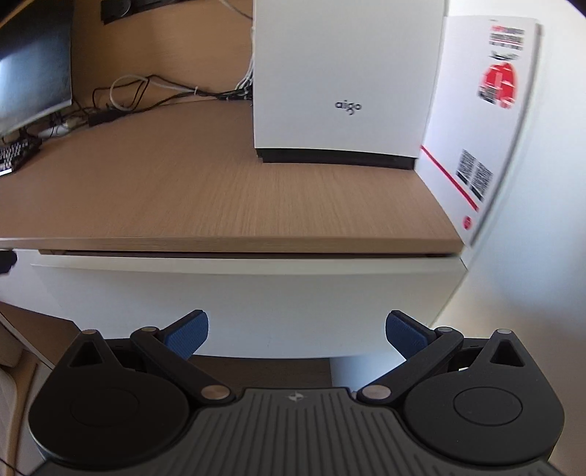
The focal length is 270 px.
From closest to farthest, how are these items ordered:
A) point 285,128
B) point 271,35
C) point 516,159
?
point 516,159 < point 271,35 < point 285,128

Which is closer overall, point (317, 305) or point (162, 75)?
point (317, 305)

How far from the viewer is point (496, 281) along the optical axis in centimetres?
17.9

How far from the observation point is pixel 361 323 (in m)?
0.27

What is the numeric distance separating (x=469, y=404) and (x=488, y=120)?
0.22 meters

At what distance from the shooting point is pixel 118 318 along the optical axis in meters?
0.28

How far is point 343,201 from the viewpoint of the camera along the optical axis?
0.820ft

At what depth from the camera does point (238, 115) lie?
47.1 centimetres

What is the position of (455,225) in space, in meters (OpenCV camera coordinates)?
(0.152, -0.025, 0.231)

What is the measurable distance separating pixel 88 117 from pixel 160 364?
2.535 feet

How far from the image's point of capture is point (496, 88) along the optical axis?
142 millimetres

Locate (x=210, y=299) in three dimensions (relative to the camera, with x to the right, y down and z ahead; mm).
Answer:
(-82, 44, 241)

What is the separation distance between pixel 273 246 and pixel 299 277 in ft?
0.11

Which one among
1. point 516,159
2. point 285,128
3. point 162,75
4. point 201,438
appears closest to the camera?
point 201,438

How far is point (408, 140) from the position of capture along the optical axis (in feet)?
0.93

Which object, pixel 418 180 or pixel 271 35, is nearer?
pixel 271 35

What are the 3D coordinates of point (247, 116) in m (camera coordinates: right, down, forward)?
(-0.096, -0.255, 0.464)

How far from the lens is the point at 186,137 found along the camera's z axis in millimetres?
380

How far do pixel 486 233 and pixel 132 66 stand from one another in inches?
31.71

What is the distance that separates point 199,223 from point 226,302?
0.08 m

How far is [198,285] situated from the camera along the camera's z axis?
0.23m

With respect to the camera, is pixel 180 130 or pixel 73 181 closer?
pixel 73 181

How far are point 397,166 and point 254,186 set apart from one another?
17.8 centimetres
